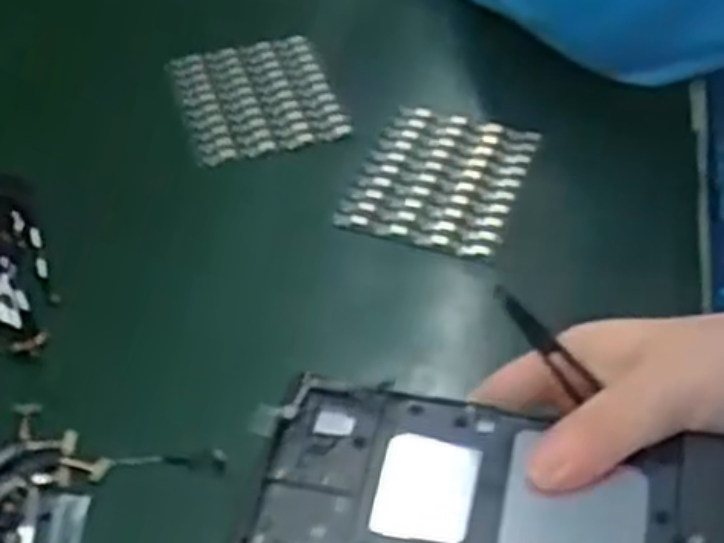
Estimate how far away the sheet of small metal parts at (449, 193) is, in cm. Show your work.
Endpoints: (363, 161), (517, 200)
Actual span ≈ 7.7 cm
Span in pixels = sqrt((517 - 363)^2 + (200 - 161)^2) = 159 px
Focal length ≈ 1110 px
Depth = focal length * actual span / span in pixels = 1110 * 7.7 / 159 = 53.8 cm
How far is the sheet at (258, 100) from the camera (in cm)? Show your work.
Endpoints: (179, 115), (330, 84)
Actual span ≈ 8.2 cm
Span in pixels = sqrt((330 - 179)^2 + (115 - 84)^2) = 154 px
Depth = focal length * actual span / span in pixels = 1110 * 8.2 / 154 = 59.1 cm
